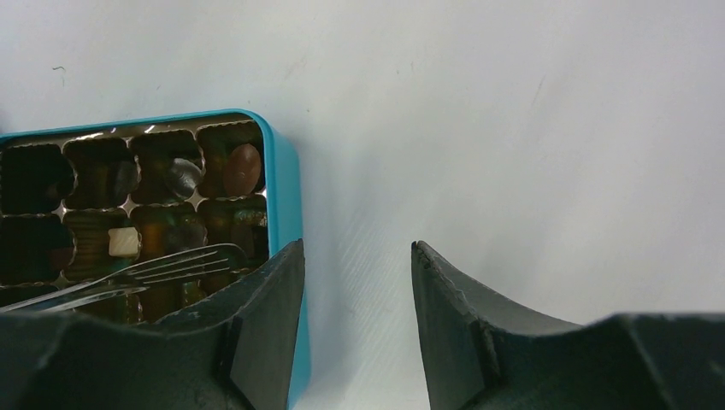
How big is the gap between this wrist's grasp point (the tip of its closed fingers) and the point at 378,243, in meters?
0.10

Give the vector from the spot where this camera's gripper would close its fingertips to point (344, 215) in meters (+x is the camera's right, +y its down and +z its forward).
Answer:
(-0.009, -0.010, 0.104)

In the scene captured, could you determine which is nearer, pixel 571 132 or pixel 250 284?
pixel 250 284

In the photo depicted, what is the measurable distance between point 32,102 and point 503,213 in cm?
36.5

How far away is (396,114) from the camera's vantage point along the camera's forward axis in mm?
258

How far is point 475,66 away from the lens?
0.26 metres

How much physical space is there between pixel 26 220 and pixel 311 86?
20.1cm

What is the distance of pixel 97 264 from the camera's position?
9.43 inches

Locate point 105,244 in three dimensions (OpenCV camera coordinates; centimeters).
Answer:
(-16.8, 2.5, 24.2)

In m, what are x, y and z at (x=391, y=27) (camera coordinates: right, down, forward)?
(0.023, -0.128, 0.264)

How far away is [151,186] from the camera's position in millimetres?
237

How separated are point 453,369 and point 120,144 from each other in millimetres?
236

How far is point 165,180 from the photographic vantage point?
24.0 centimetres

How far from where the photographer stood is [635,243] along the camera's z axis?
0.771ft

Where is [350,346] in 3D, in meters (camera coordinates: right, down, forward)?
(-0.006, 0.093, 0.245)

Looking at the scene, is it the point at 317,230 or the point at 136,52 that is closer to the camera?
the point at 317,230

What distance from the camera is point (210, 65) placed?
0.901 ft

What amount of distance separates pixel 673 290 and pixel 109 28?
441 mm

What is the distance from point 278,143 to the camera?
0.22 m

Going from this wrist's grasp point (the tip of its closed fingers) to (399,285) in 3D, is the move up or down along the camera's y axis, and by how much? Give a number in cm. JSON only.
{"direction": "down", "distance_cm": 3.6}

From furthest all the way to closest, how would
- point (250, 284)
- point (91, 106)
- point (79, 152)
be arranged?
1. point (91, 106)
2. point (79, 152)
3. point (250, 284)

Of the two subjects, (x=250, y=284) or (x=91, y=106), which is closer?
(x=250, y=284)

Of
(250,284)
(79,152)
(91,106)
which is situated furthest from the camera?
(91,106)

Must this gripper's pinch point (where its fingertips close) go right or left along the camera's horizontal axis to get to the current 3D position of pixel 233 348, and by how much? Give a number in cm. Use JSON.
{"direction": "left", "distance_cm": 2.1}

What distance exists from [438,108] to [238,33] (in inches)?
6.26

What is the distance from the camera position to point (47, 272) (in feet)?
0.76

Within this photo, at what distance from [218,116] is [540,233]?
0.701ft
